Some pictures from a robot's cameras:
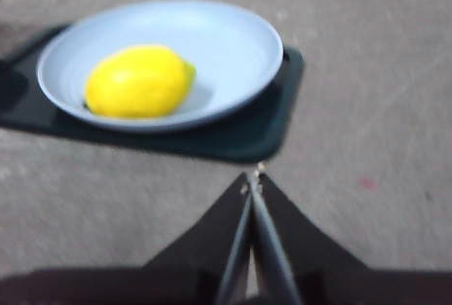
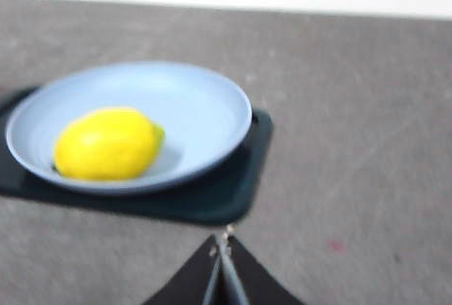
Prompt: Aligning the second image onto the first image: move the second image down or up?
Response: up

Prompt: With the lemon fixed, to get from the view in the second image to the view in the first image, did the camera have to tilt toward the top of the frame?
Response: no

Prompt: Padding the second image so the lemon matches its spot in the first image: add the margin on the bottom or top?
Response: bottom

